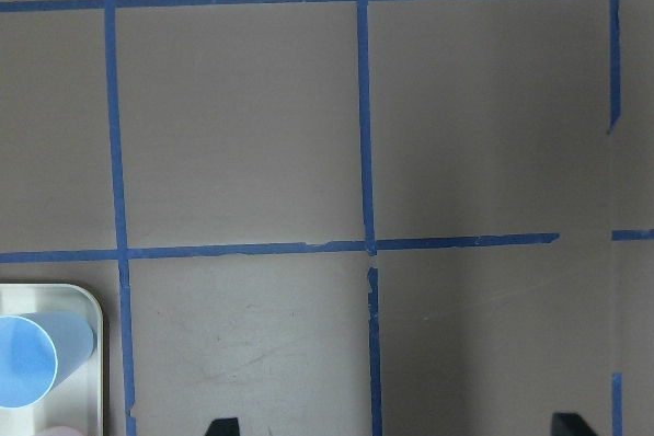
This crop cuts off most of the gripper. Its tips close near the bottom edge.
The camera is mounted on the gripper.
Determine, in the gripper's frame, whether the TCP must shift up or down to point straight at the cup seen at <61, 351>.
It's down.
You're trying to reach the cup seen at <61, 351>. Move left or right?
Left, judging by the image.
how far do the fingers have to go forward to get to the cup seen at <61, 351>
Around 270 mm to go.
